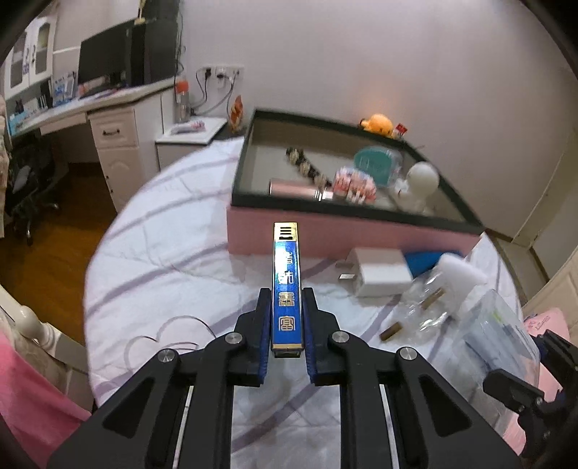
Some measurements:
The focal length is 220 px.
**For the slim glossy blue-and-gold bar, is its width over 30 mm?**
No

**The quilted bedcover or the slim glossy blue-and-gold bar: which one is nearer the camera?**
slim glossy blue-and-gold bar

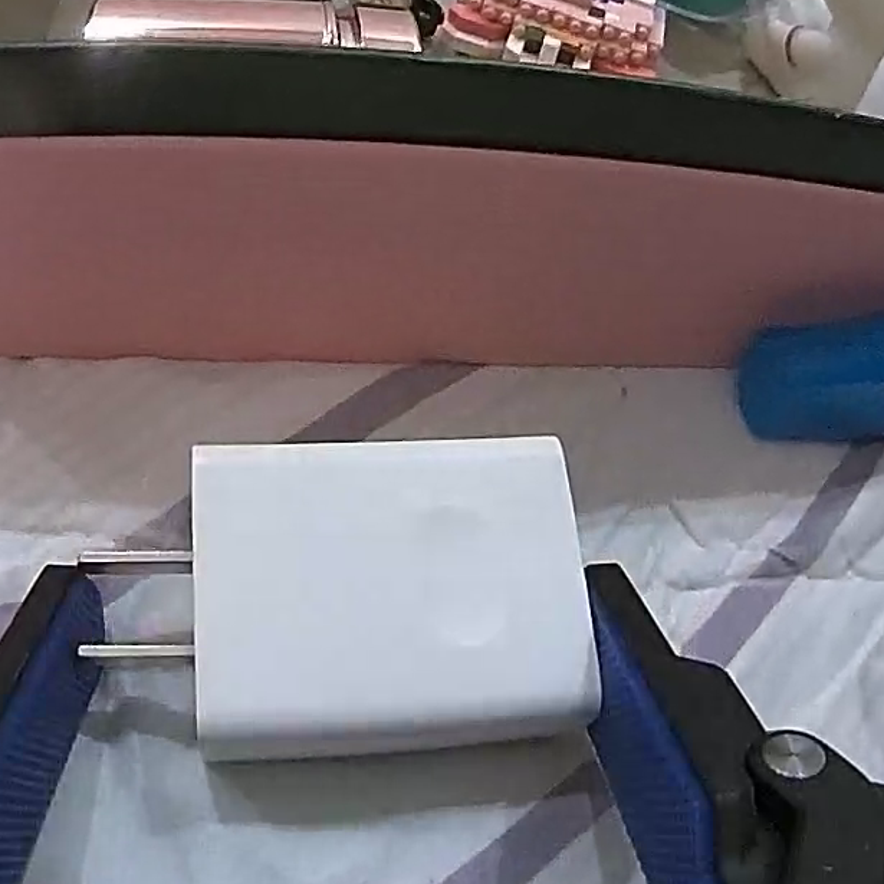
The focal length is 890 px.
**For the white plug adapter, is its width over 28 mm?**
Yes

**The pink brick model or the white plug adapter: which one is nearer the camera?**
white plug adapter

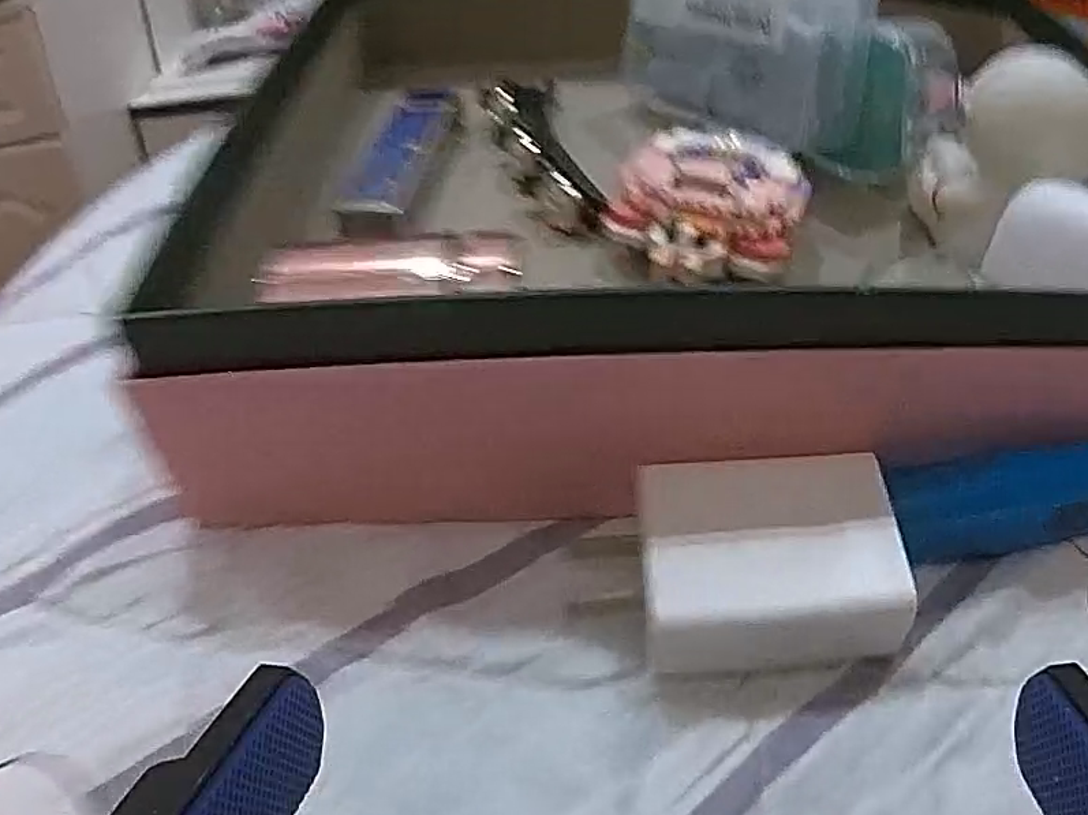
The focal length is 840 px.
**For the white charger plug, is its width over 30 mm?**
Yes

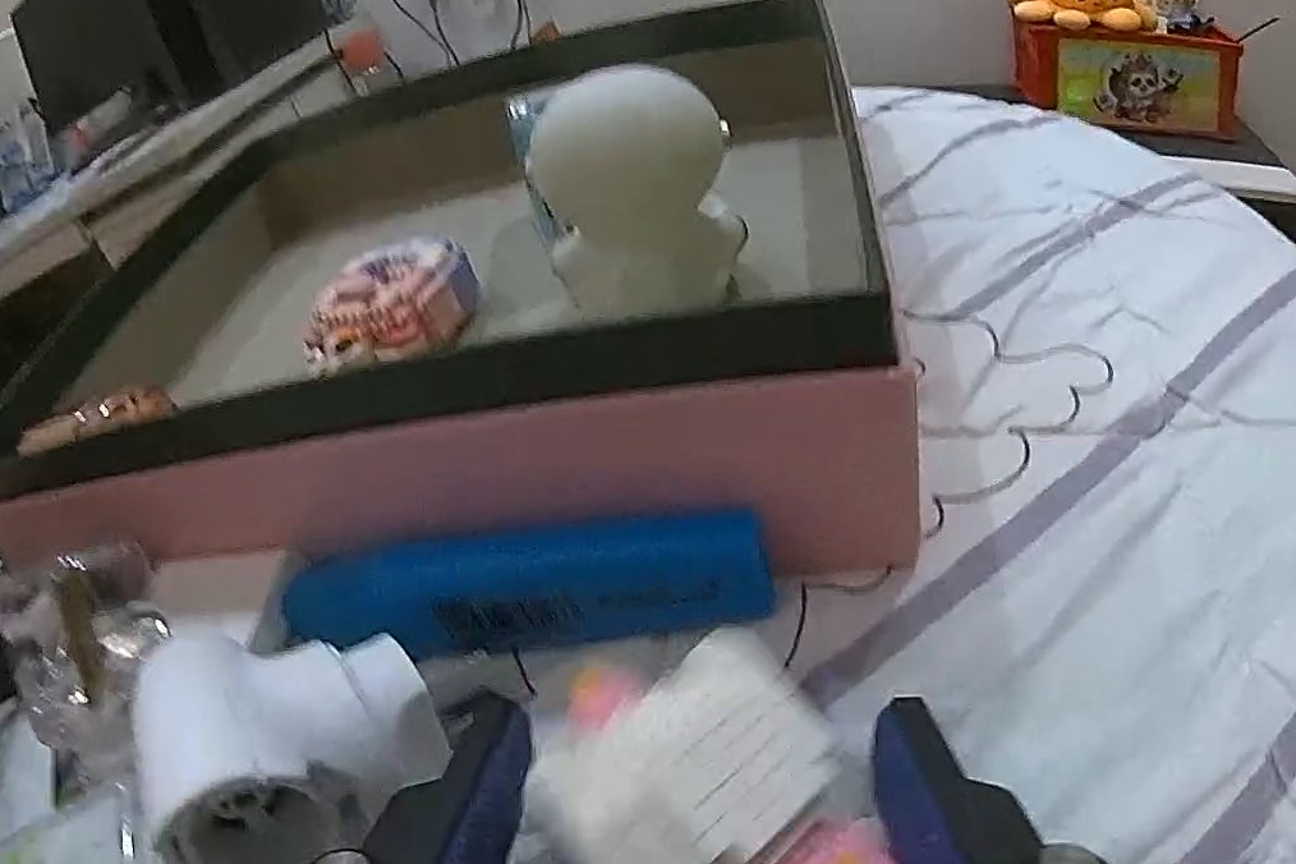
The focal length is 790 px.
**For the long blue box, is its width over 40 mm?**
No

